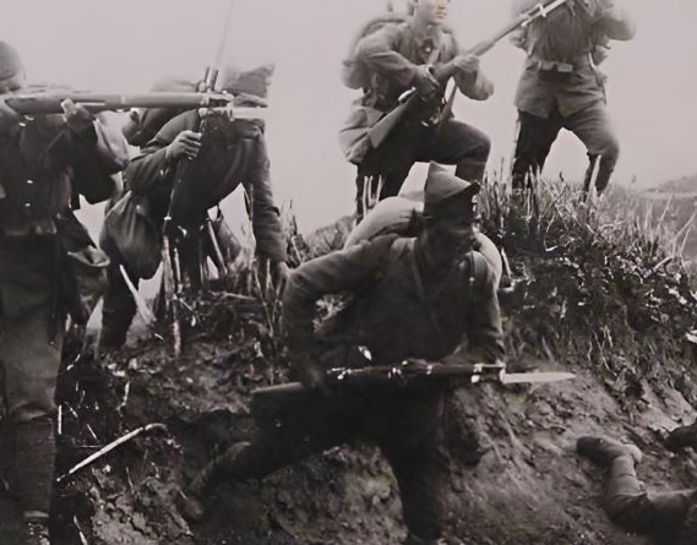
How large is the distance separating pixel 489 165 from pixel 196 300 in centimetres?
154

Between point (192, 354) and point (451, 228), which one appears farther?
point (192, 354)

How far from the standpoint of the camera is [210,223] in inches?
186

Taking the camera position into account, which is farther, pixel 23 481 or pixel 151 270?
pixel 151 270

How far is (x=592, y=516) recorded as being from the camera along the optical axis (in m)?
4.65

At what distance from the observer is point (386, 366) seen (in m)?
3.86

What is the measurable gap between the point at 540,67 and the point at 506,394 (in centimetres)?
148

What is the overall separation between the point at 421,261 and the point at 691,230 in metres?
3.31

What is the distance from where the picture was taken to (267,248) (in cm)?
465

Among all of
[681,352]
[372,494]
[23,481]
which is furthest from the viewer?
[681,352]

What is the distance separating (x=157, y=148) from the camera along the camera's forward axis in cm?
446

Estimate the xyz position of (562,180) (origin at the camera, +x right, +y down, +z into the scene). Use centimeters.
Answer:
(97, -42, 570)

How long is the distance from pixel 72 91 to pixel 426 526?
1.71 m

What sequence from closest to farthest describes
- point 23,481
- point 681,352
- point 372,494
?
1. point 23,481
2. point 372,494
3. point 681,352

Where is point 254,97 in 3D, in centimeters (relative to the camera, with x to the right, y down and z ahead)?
(-33, -61, 436)

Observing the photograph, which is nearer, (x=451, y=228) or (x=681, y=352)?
(x=451, y=228)

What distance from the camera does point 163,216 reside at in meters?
4.57

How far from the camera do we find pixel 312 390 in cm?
388

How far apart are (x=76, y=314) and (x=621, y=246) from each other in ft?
9.17

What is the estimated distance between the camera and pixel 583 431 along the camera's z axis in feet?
16.5

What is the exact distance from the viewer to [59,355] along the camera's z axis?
150 inches

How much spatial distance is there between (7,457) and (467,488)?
5.37 ft

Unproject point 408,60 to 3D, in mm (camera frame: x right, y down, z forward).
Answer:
(232, -821, 4844)
